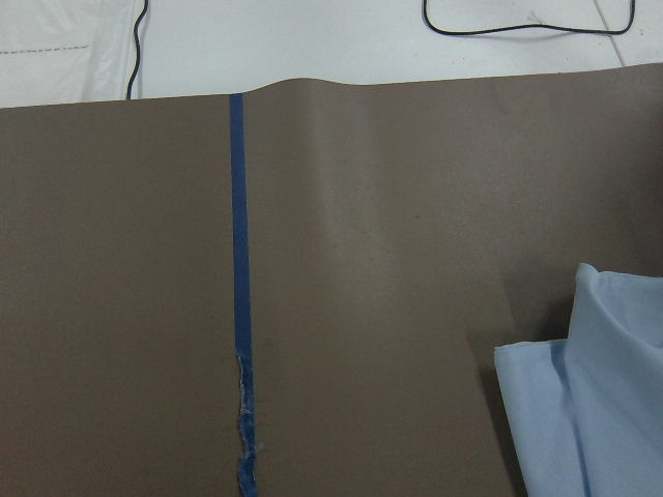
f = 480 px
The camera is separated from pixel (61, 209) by 33.0 centimetres.
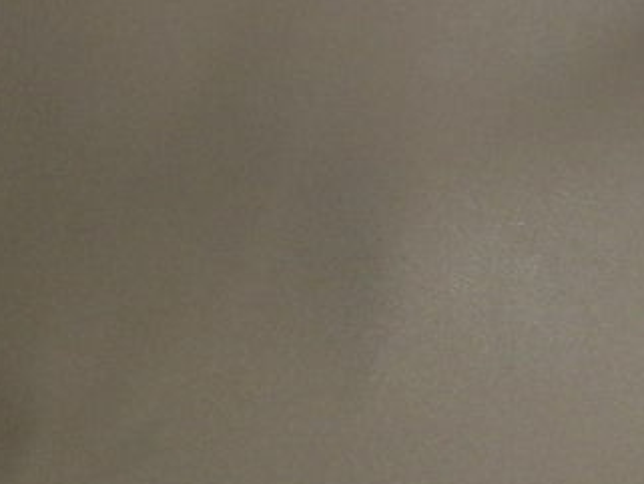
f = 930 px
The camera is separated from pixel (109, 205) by 22.0 centimetres.
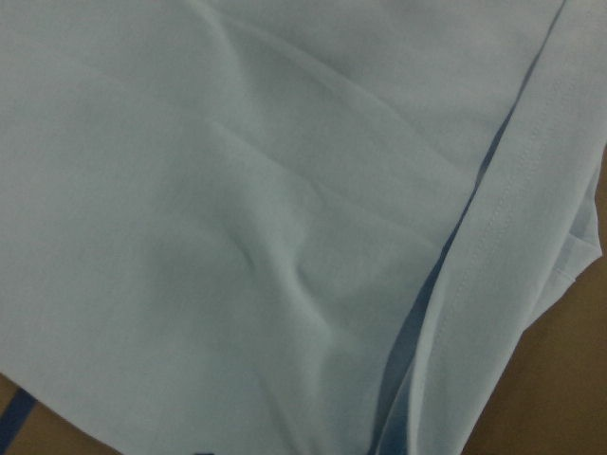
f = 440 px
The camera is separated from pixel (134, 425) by 18.4 centimetres.
